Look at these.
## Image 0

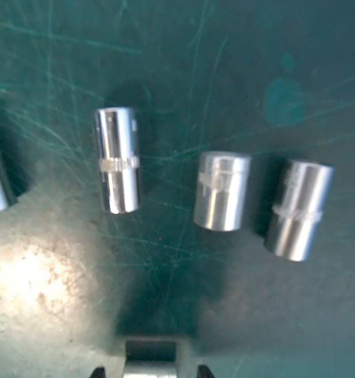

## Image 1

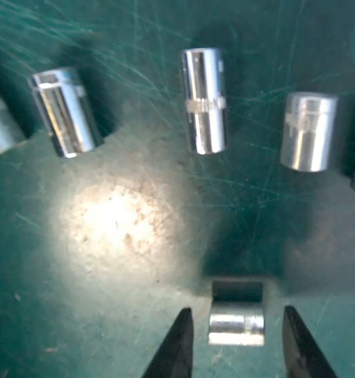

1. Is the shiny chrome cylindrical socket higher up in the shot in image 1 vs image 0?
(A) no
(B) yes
B
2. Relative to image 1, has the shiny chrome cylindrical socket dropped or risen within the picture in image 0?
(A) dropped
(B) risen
A
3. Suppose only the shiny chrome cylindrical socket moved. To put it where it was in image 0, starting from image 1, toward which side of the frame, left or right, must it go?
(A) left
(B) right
A
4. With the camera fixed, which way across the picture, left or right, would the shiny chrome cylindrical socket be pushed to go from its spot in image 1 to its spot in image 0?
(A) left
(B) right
A
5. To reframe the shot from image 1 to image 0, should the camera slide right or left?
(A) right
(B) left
A
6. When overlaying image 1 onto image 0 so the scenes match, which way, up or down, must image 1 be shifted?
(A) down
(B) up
A
